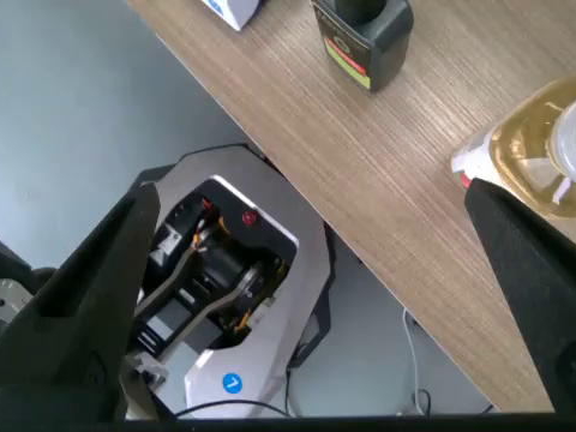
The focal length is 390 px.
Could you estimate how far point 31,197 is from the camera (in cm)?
123.0

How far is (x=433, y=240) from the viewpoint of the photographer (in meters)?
0.335

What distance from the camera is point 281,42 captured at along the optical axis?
362mm

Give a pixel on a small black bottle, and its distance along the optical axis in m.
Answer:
(366, 43), 0.237 m

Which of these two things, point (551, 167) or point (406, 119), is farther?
point (406, 119)

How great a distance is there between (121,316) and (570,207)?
0.620 feet

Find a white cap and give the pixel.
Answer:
[574, 143]

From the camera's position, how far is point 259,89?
0.366 metres

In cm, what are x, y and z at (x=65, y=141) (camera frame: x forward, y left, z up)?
(121.2, 70.1, 23.7)

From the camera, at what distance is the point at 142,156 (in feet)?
3.830

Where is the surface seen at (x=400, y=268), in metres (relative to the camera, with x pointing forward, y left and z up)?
(0.339, -0.096, -0.045)

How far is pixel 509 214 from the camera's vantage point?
0.104 meters

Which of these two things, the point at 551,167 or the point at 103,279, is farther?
the point at 551,167

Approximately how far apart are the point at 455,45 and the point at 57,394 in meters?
0.369

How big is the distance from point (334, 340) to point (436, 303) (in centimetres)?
80.6

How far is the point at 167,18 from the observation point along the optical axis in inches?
15.14

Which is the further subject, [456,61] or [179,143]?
[179,143]

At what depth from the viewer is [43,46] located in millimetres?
1236

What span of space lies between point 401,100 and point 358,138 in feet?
0.160
